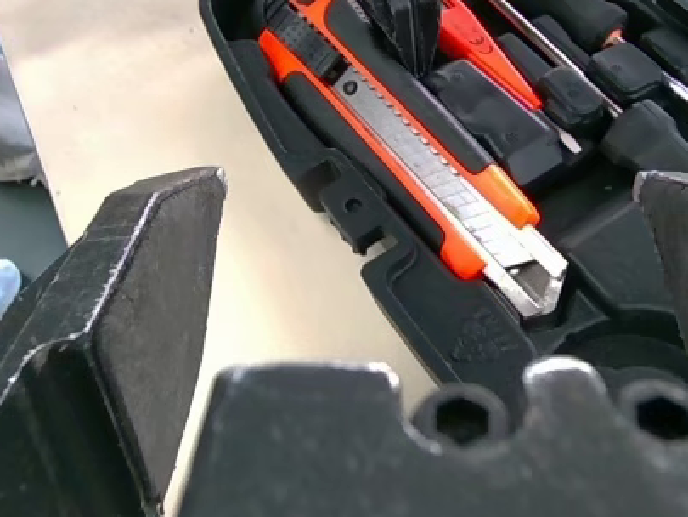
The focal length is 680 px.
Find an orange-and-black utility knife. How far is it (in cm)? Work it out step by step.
Pixel: (352, 92)
Endpoints: (372, 175), (446, 110)
Apparent span = √((446 − 372)² + (175 − 110)²) = 98 px
Actual span ≈ 2.9 cm
Distance from the camera = focal length × actual span / apparent span = 680 × 2.9 / 98 = 20.1 cm
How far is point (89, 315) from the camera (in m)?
0.062
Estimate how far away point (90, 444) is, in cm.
6.4
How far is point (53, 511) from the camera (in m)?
0.061
